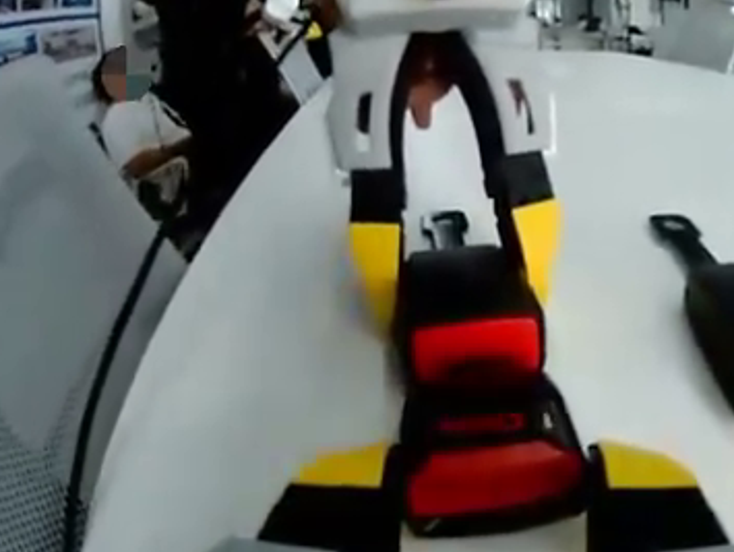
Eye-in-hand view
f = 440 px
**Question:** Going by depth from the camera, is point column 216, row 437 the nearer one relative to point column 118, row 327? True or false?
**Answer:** true

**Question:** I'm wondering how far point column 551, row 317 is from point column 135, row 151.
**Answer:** around 1738 millimetres

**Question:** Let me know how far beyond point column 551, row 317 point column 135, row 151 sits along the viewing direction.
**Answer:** around 1325 millimetres

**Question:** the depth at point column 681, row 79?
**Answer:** around 711 millimetres

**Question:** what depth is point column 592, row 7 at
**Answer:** around 4443 millimetres

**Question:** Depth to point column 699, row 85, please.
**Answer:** around 636 millimetres

